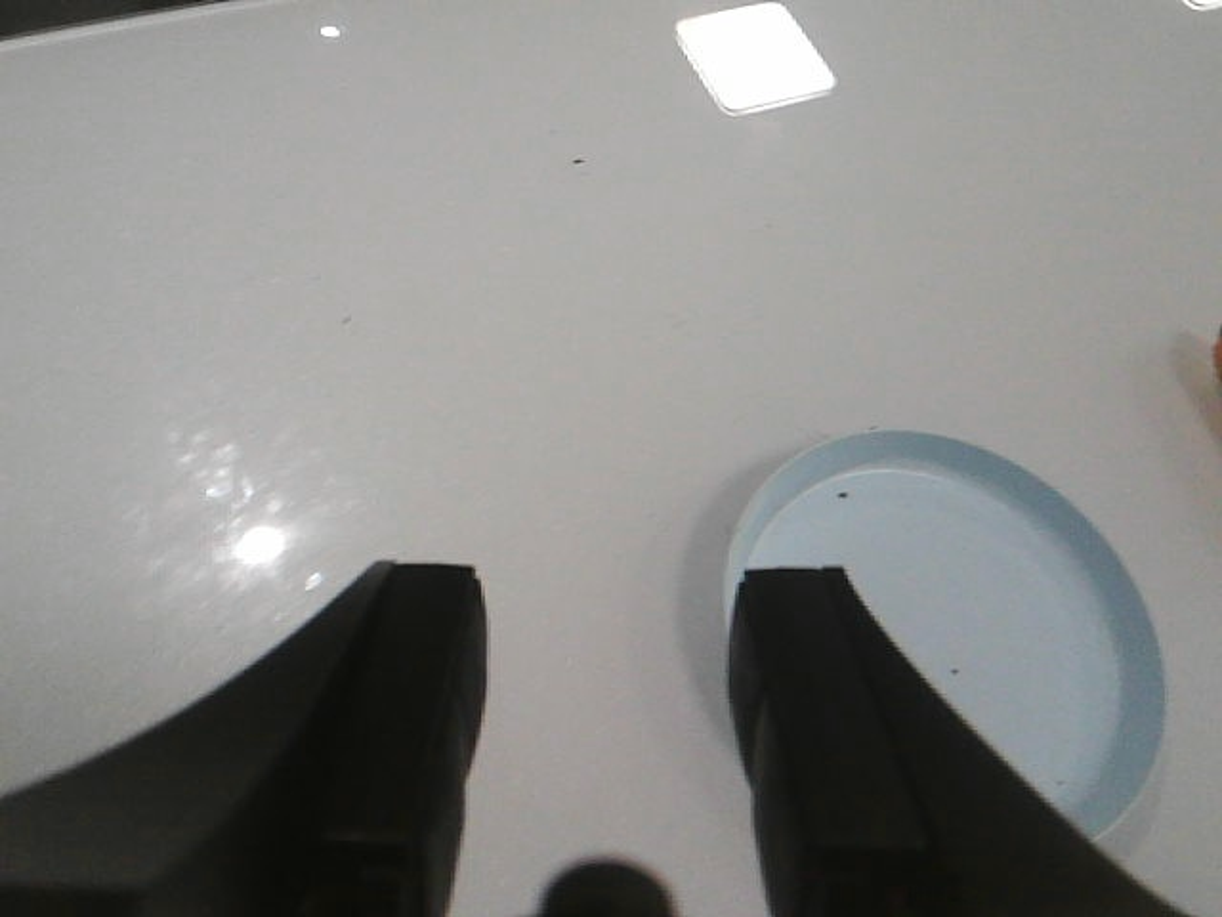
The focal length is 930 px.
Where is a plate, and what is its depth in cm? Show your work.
Pixel: (995, 583)
Opposite edges: (771, 478), (1164, 717)
Size in pixels = sqrt((1164 - 771)^2 + (717 - 478)^2) = 460 px
True size: about 19.0 cm
Distance from the camera = focal length * true size / size in pixels = 930 * 19.0 / 460 = 38.4 cm
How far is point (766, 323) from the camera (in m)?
0.486
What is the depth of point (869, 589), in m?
0.414
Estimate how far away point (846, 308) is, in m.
0.496
